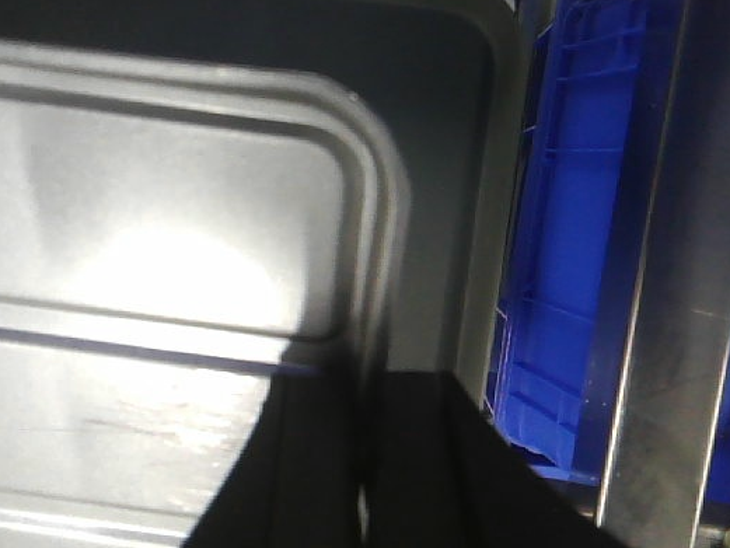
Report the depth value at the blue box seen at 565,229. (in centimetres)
62.9 cm
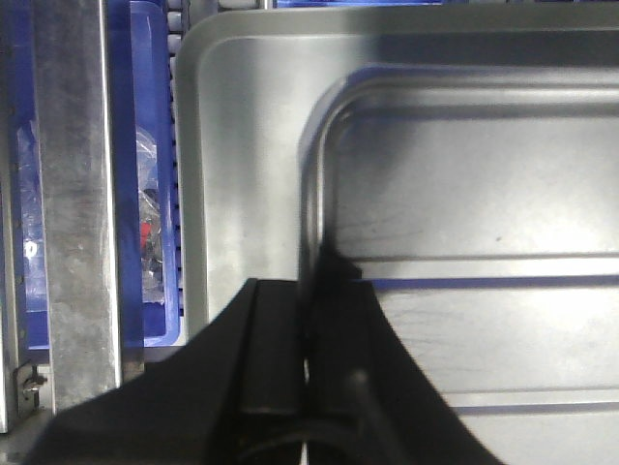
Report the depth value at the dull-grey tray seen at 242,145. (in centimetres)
27.3 cm
